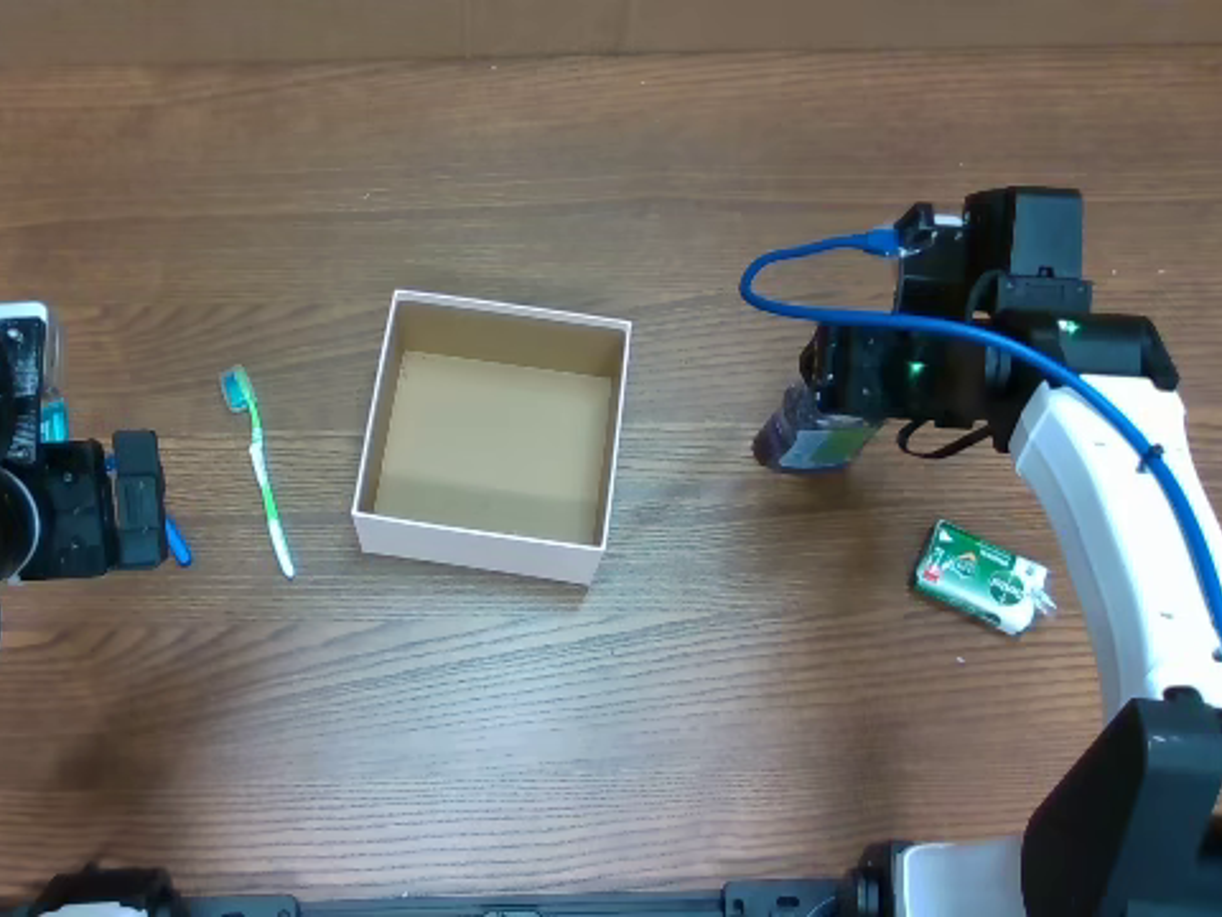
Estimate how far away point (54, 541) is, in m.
0.55
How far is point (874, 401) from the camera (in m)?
0.74
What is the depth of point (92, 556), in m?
0.55
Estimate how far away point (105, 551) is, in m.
0.54
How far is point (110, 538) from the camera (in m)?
0.55
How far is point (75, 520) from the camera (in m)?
0.54
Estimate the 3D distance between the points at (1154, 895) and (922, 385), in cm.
33.5
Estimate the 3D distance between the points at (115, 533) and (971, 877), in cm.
46.5
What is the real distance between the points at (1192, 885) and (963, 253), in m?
0.35
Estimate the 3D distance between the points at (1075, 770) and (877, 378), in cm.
32.9
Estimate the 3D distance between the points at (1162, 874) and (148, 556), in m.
0.44
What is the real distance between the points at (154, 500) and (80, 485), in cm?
3.6
